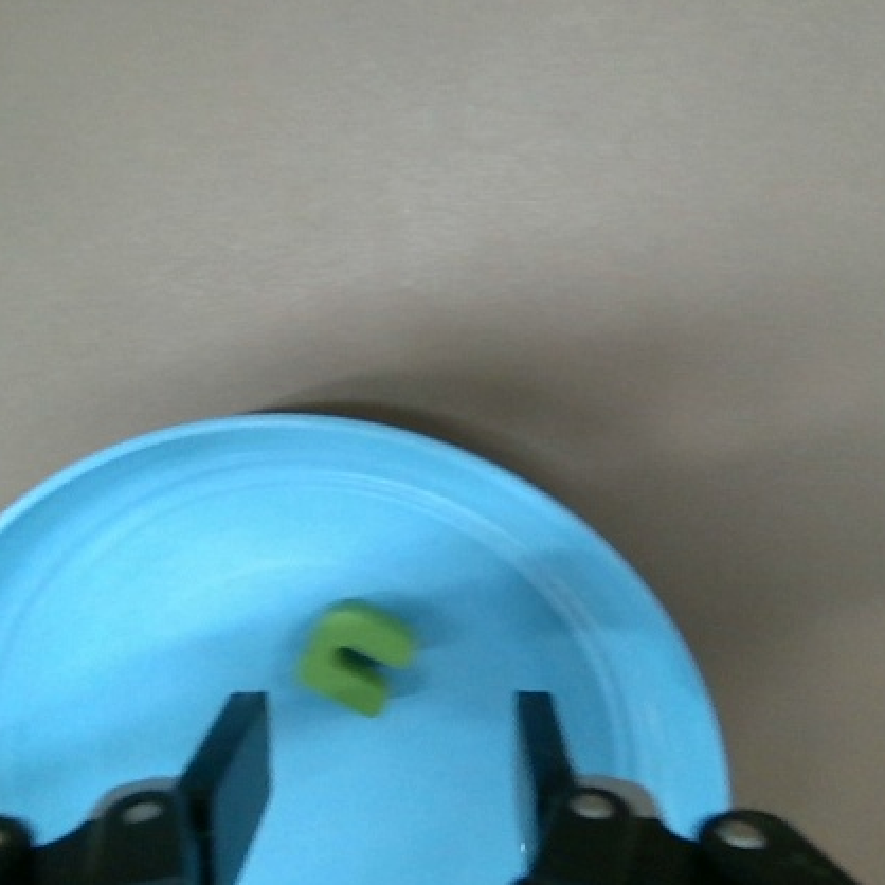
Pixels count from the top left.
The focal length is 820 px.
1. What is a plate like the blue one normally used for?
It is normally used for serving or holding food.
2. Is my end effector aligned on the blue plate at pixel (75, 625) inside 30 millimeters? Write 1 for yes and 0 for no.
0
3. How far is it, along the gripper's heading, from the fingertips to the blue plate at pixel (75, 625)?
Looks like 35 millimeters.
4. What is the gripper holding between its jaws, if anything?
Nothing that can be seen.
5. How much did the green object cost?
Can't tell from the photo.
